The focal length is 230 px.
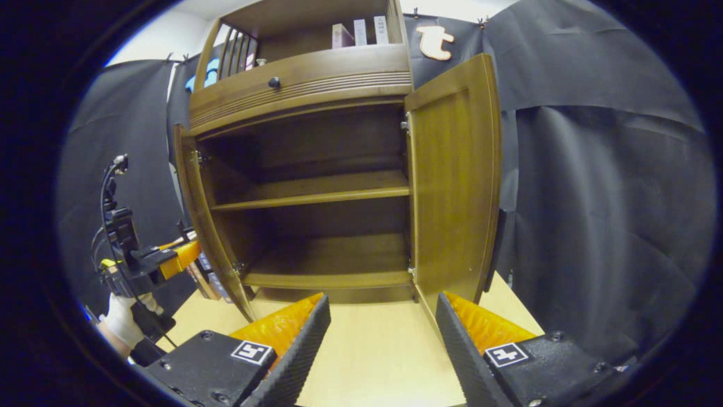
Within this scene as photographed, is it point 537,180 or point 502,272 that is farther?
point 502,272

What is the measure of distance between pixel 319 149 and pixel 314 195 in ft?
0.981

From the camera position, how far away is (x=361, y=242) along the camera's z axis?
797 millimetres

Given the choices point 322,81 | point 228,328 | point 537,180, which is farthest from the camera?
point 537,180

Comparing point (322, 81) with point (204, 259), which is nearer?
point (322, 81)

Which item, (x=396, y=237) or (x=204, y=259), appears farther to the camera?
(x=396, y=237)

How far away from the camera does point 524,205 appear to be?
0.843 m

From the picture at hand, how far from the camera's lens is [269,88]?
16.03 inches

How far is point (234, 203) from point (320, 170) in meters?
0.334

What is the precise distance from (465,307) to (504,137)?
1.116 m

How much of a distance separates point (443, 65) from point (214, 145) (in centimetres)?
104.5

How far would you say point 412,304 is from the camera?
59.5 cm

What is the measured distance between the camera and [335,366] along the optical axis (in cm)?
39.8

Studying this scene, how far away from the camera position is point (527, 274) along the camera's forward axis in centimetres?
80.1

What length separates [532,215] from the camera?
779mm

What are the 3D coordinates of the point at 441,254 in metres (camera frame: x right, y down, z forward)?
(0.130, 0.094, 0.335)

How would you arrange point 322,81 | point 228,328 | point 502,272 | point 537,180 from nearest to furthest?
point 322,81 < point 228,328 < point 537,180 < point 502,272

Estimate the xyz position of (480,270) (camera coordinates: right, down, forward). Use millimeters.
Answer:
(129, 84, 207)

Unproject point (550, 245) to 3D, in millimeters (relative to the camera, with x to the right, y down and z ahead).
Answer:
(752, 188, 632)

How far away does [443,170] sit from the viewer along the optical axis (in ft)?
0.950

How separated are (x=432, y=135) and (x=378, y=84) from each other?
19.3 cm

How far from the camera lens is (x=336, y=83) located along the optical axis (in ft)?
1.306

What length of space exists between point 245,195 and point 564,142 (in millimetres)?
1066
